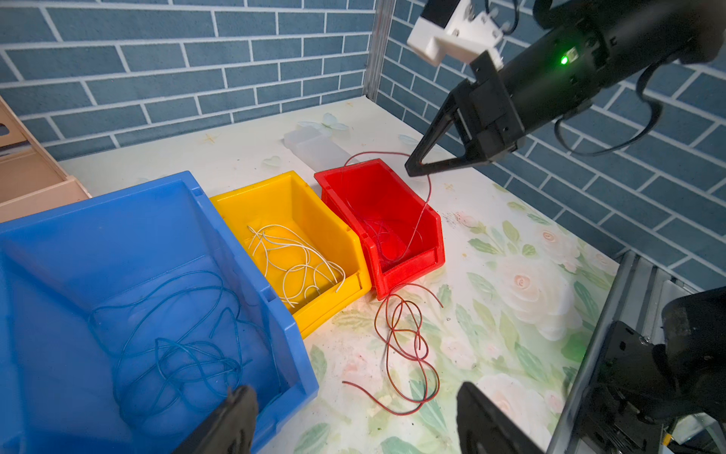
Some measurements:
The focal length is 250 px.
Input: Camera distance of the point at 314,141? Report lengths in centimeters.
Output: approx. 49.2 cm
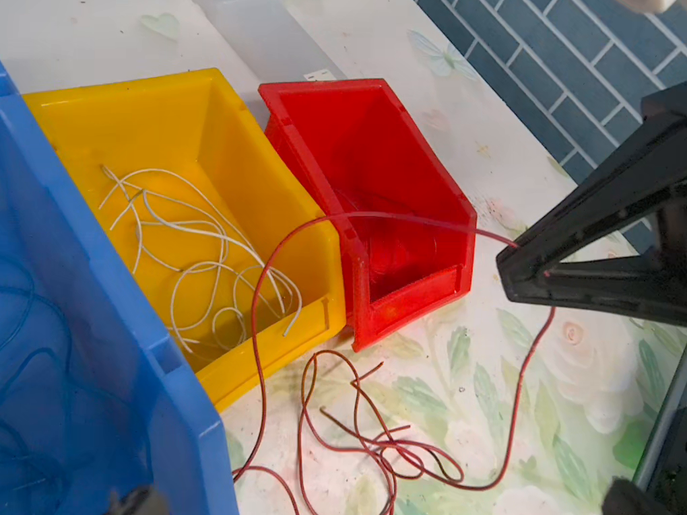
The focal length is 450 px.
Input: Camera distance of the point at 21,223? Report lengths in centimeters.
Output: approx. 25.9 cm
